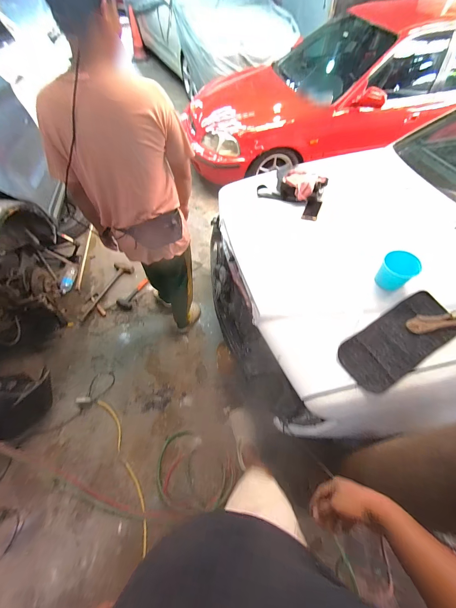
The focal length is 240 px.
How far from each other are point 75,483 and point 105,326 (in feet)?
3.024

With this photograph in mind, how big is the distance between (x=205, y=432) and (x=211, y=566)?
42.14 inches

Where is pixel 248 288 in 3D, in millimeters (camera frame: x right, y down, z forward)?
(86, -64, 1045)

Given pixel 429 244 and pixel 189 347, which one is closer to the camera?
pixel 429 244

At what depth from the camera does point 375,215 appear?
1141 millimetres

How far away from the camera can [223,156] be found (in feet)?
7.843

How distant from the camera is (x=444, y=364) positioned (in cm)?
80.6

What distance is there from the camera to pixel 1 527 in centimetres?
108.4

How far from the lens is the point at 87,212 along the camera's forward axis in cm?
108.5

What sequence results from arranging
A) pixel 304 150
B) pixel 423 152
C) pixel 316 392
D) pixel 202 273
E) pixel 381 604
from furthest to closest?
pixel 304 150 → pixel 202 273 → pixel 423 152 → pixel 381 604 → pixel 316 392

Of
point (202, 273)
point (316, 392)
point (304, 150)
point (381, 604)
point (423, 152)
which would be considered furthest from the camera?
point (304, 150)

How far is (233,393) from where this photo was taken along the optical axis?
1.532 m

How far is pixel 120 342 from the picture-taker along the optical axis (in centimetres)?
164.6

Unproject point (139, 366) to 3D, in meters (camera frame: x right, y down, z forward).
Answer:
(-0.567, 0.398, 1.564)

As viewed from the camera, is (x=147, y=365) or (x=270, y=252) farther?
(x=147, y=365)

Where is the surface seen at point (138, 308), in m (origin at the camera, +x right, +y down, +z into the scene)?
(-0.681, 0.032, 1.872)

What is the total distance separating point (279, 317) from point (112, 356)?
1.187 m

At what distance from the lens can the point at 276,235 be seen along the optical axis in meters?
1.194

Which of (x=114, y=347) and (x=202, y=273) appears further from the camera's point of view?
(x=202, y=273)

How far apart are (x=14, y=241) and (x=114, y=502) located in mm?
1646

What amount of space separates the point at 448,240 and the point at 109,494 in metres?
1.885

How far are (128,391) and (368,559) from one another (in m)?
1.432

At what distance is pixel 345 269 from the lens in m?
1.022
